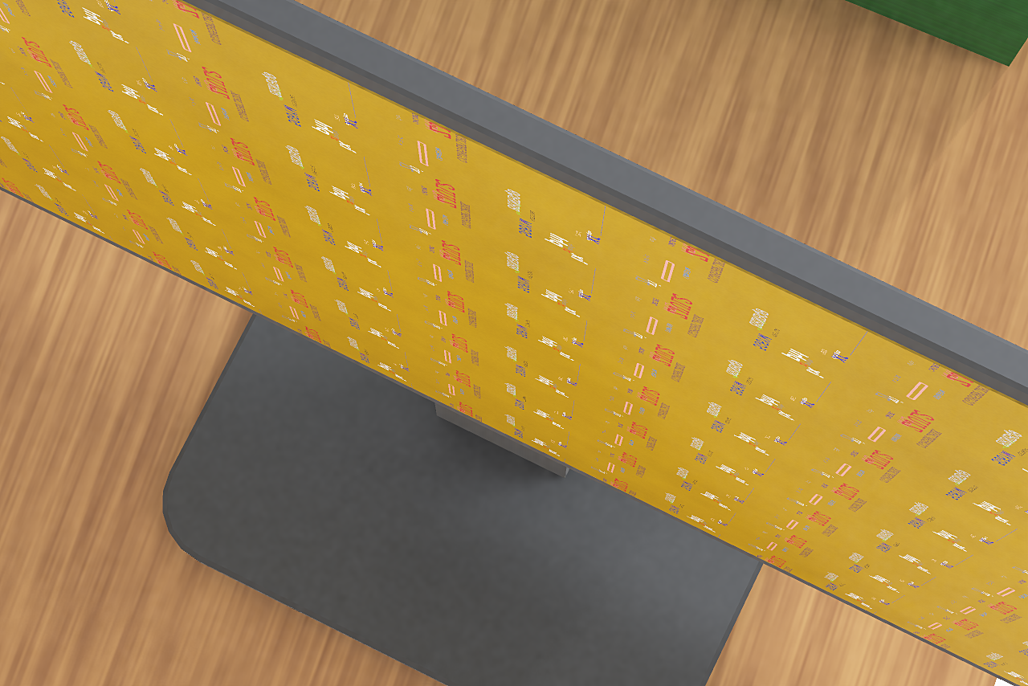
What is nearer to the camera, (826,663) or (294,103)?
(294,103)

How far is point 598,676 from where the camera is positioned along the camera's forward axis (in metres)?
0.943

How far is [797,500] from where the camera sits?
709 mm

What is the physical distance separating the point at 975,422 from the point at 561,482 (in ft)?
1.450

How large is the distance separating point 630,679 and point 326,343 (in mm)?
190

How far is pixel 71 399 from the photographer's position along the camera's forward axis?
0.973 metres

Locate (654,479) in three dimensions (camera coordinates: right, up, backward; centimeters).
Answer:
(4.5, -4.4, -79.4)

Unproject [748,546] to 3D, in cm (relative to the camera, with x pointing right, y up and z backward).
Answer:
(7.8, -6.8, -83.2)

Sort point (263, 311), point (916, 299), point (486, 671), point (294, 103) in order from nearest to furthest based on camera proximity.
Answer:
point (916, 299)
point (294, 103)
point (263, 311)
point (486, 671)

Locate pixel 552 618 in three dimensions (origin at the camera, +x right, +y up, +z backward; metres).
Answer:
(0.015, -0.105, -0.947)

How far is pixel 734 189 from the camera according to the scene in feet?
3.249

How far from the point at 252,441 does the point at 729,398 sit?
14.74 inches

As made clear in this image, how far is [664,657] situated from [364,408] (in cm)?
14.9

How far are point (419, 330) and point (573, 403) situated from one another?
0.051 m

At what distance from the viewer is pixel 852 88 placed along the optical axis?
998mm

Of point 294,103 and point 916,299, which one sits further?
point 294,103

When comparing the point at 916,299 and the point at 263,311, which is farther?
the point at 263,311

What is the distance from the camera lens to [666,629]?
0.947 m

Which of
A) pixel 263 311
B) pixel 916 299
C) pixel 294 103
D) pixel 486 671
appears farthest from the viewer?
pixel 486 671

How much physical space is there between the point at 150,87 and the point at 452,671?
1.299ft

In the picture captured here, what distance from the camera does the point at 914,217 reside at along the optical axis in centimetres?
98.8

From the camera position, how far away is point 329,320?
80.1cm

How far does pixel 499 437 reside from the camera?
93.9 centimetres
